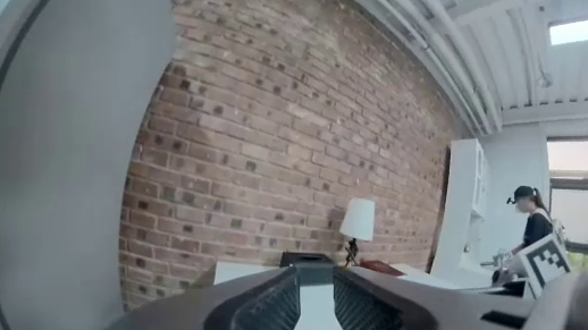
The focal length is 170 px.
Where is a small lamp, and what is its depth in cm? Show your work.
Pixel: (359, 223)
Edge pixels: (341, 232), (372, 232)
Size in the image = 372 − 341 = 31 px
Real size ≈ 14.2 cm
Depth = focal length × real size / size in the image = 170 × 14.2 / 31 = 77.9 cm
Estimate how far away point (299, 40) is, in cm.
72.3
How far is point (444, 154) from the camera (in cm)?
149.2
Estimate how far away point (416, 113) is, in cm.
121.5
